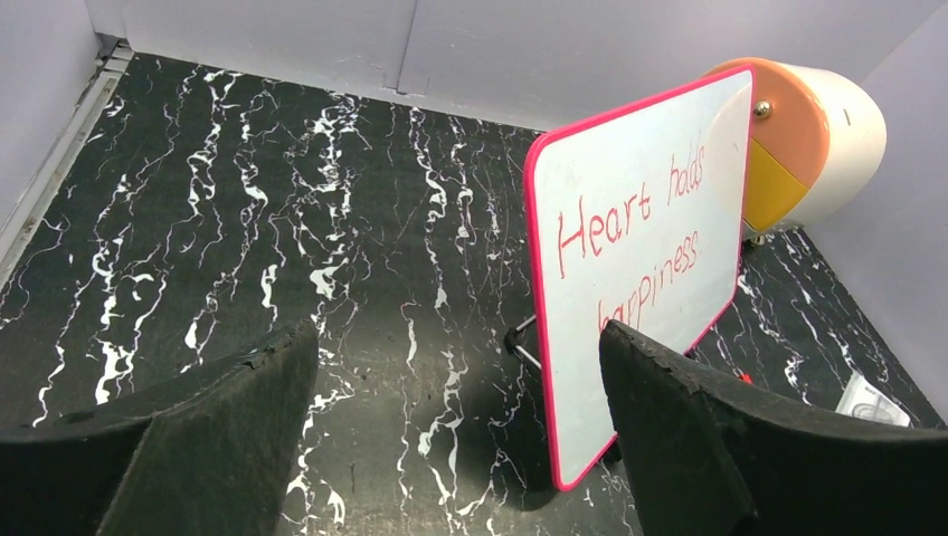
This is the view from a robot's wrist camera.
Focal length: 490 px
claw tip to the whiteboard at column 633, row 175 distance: 11.3 inches.
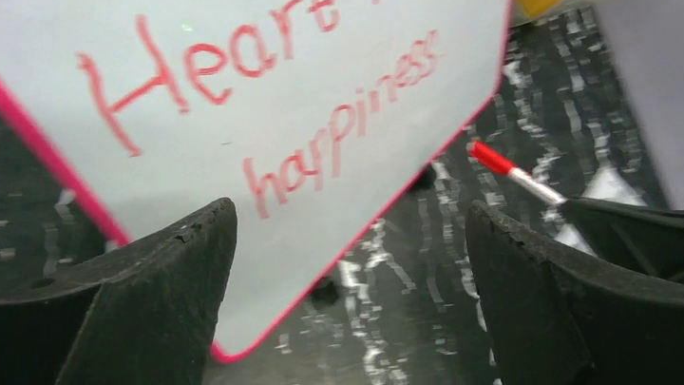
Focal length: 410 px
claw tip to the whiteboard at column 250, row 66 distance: 4.0 inches.
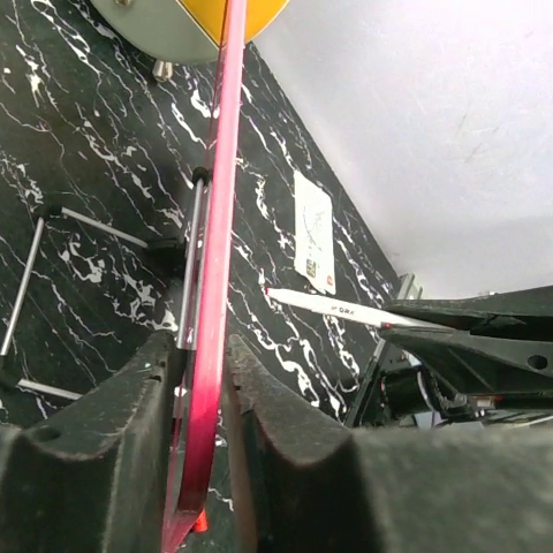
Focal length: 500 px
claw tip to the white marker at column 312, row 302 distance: 6.3 inches.
